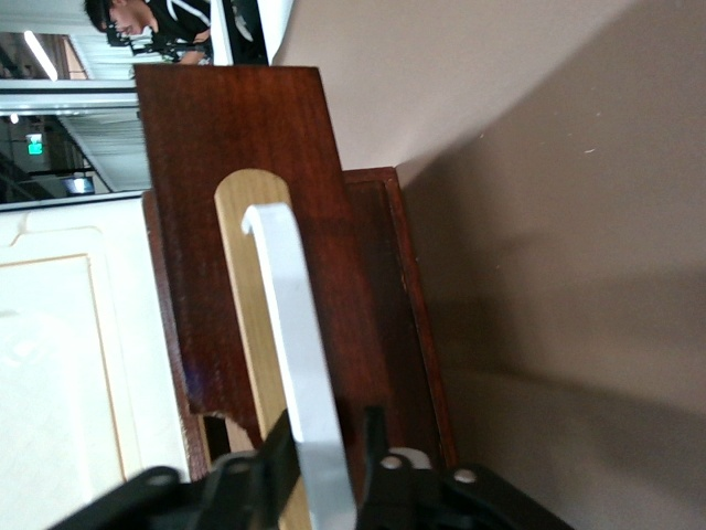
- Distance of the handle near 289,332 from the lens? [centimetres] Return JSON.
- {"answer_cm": 13.2}
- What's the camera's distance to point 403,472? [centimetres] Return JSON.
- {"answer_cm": 11.1}
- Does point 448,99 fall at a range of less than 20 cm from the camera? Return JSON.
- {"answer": false}
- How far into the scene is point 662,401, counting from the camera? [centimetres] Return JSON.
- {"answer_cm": 17.5}
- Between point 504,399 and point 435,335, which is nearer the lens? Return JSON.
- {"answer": "point 504,399"}
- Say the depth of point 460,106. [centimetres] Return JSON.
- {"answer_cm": 27.2}
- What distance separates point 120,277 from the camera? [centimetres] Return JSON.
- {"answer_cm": 30.1}
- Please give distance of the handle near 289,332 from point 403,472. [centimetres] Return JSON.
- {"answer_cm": 5.1}
